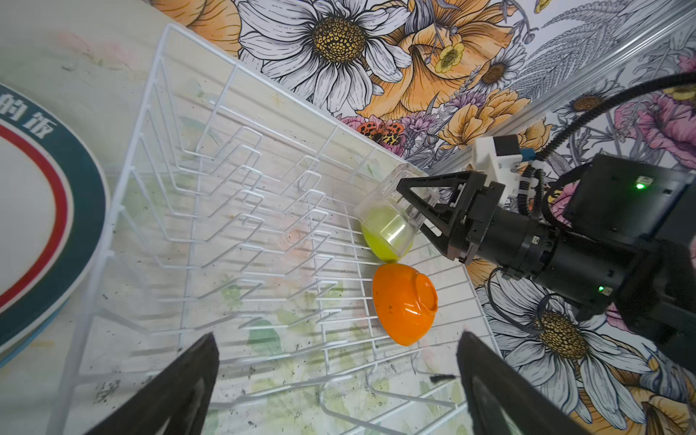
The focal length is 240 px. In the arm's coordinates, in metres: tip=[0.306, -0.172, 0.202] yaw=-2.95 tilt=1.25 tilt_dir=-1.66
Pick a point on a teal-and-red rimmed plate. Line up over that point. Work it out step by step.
Teal-and-red rimmed plate: at (54, 195)
Spot straight below the gripper: (191, 392)
Offset right in the image ≈ -0.139 m
Offset up in the image ≈ 0.100 m
Image right, in the arm's axes = (cos(yaw), sin(yaw)) = (cos(-2.95), sin(-2.95)) = (-0.982, -0.190)
Image up, in the arm's axes = (-sin(yaw), cos(yaw)) = (0.190, -0.982)
Move = offset right × image right + offset up × image up = -0.139 × (-0.982, -0.190) + 0.100 × (0.190, -0.982) = (0.155, -0.072) m
Goal = tip + move = (0.306, -0.172) + (0.155, -0.072) = (0.461, -0.244) m
Distance to move = √(0.155² + (-0.072)²) = 0.171 m
Lined up before the move (within 0.02 m)? 0.171 ≥ 0.02, so no
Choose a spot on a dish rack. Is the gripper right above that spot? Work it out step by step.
Dish rack: at (233, 251)
Spot straight below the gripper: (191, 392)
Offset right in the image ≈ 0.000 m
Offset up in the image ≈ 0.125 m
Image right, in the arm's axes = (cos(yaw), sin(yaw)) = (cos(-2.95), sin(-2.95)) = (-0.982, -0.190)
Image up, in the arm's axes = (-sin(yaw), cos(yaw)) = (0.190, -0.982)
Move = offset right × image right + offset up × image up = 0.000 × (-0.982, -0.190) + 0.125 × (0.190, -0.982) = (0.024, -0.123) m
Goal = tip + move = (0.306, -0.172) + (0.024, -0.123) = (0.330, -0.295) m
Distance to move = √(0.024² + (-0.123)²) = 0.125 m
Lined up (within 0.02 m)? 0.125 ≥ 0.02, so no
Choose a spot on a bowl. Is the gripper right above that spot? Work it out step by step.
Bowl: at (404, 295)
Spot straight below the gripper: (191, 392)
Offset right in the image ≈ 0.223 m
Offset up in the image ≈ 0.110 m
Image right, in the arm's axes = (cos(yaw), sin(yaw)) = (cos(-2.95), sin(-2.95)) = (-0.982, -0.190)
Image up, in the arm's axes = (-sin(yaw), cos(yaw)) = (0.190, -0.982)
Move = offset right × image right + offset up × image up = 0.223 × (-0.982, -0.190) + 0.110 × (0.190, -0.982) = (-0.198, -0.150) m
Goal = tip + move = (0.306, -0.172) + (-0.198, -0.150) = (0.108, -0.322) m
Distance to move = √((-0.198)² + (-0.150)²) = 0.248 m
Lined up (within 0.02 m)? 0.248 ≥ 0.02, so no
